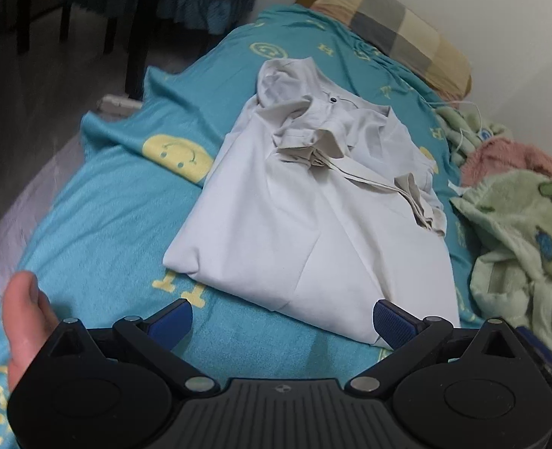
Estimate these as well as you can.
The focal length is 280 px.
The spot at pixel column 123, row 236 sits 0.198 metres from the camera.
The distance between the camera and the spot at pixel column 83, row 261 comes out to 0.175 metres.
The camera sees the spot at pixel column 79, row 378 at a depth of 0.050 metres.
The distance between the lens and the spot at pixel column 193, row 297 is 0.192 metres.
